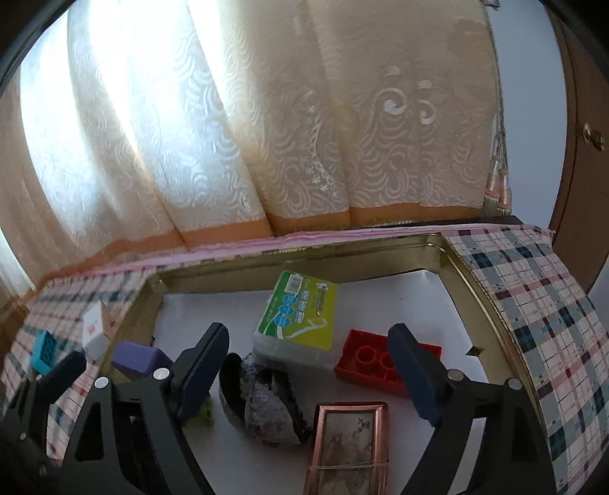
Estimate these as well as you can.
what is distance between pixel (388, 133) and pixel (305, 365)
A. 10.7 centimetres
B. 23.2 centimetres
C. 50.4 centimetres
B. 23.2 centimetres
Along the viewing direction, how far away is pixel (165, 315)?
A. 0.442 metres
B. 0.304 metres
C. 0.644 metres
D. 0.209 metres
D. 0.209 metres
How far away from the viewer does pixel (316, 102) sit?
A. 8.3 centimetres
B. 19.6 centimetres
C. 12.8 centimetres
B. 19.6 centimetres
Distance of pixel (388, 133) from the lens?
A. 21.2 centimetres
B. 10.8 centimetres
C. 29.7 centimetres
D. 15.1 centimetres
A. 21.2 centimetres
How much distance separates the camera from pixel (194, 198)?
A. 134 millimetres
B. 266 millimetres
B. 266 millimetres
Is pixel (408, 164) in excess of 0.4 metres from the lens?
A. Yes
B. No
B. No
